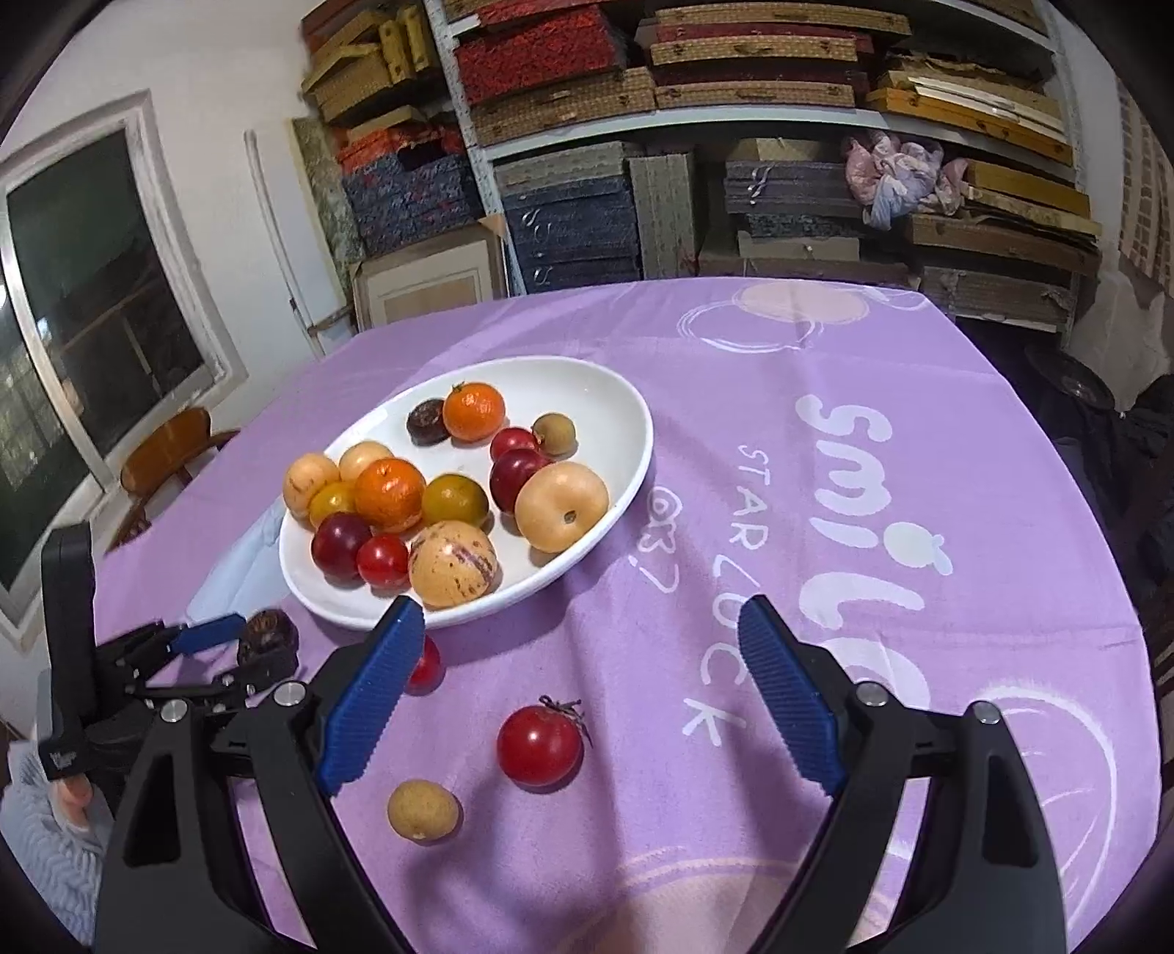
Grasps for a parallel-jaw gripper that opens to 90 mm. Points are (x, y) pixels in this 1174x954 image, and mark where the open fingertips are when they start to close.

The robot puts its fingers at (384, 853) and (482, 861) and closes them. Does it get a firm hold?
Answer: No

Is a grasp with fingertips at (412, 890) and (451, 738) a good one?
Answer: Yes

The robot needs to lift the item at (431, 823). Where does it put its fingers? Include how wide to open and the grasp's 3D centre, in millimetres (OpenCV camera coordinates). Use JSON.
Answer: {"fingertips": [[418, 867], [448, 764]], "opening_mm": 51, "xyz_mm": [-60, 136, 140]}

